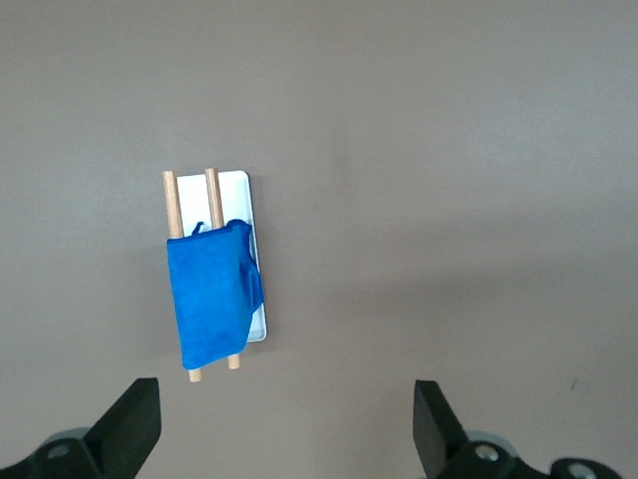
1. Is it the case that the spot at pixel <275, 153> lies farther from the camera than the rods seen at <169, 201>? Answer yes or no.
yes
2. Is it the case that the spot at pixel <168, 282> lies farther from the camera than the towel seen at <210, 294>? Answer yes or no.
yes
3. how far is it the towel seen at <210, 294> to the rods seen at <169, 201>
approx. 11.3 cm
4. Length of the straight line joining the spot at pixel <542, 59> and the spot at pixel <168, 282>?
approx. 60.6 cm
